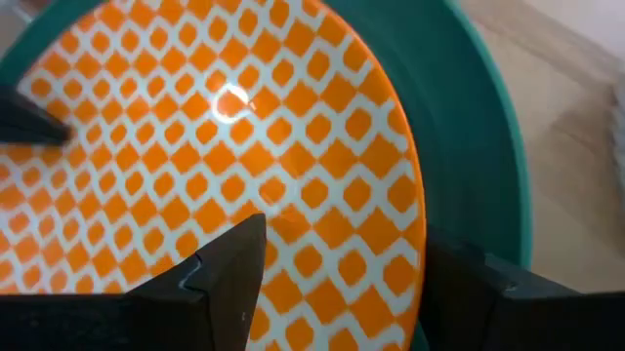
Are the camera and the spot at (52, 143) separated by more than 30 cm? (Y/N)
N
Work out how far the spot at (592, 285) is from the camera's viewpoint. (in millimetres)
107 mm
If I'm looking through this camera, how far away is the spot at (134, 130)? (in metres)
0.144 m
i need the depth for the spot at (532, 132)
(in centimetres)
12.2 cm
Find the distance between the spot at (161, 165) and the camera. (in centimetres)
13.7 cm
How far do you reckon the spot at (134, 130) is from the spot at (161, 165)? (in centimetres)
2.4 cm
